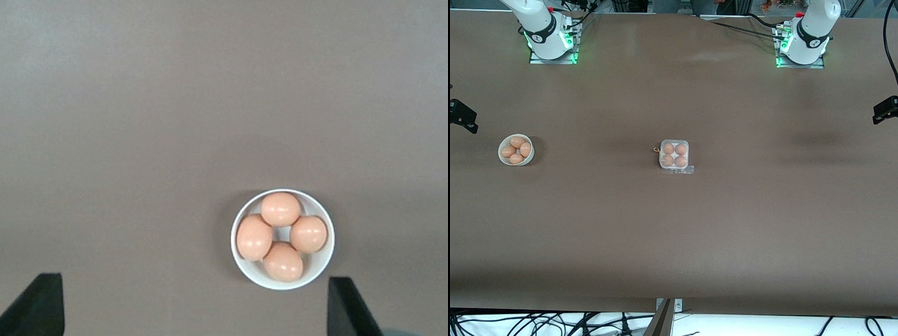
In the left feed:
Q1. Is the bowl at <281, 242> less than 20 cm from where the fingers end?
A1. No

